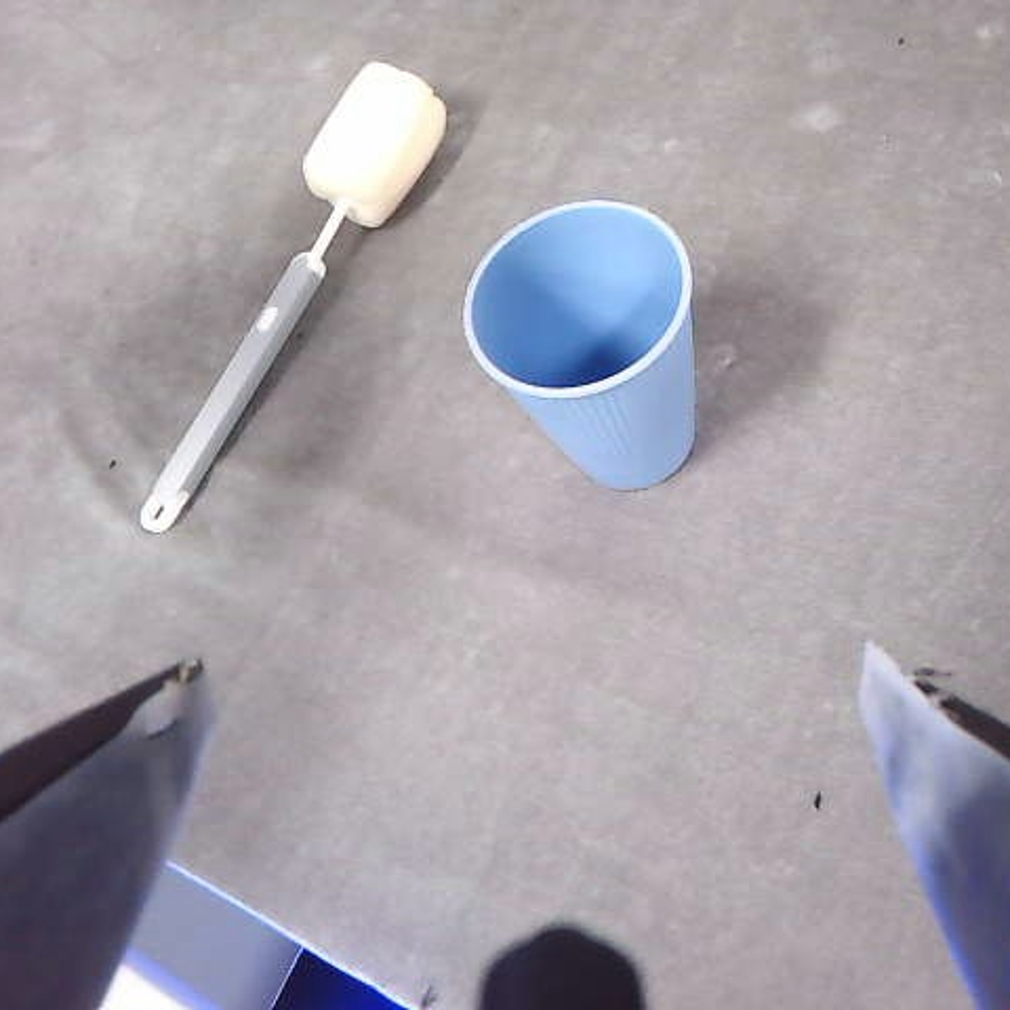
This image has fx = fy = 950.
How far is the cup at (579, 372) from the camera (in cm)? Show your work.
Real span ≈ 10.4 cm
Edge pixels: (575, 203), (582, 468)
Span in pixels = sqrt((582 - 575)^2 + (468 - 203)^2) = 265 px
Depth = focal length * real span / span in pixels = 950 * 10.4 / 265 = 37.3 cm
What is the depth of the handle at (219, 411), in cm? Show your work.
Real span ≈ 16.9 cm
Edge pixels: (148, 531), (314, 255)
Span in pixels = sqrt((314 - 148)^2 + (531 - 255)^2) = 322 px
Depth = focal length * real span / span in pixels = 950 * 16.9 / 322 = 49.9 cm
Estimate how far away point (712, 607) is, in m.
0.39
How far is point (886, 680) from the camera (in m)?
0.13
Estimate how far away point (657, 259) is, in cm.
34.6
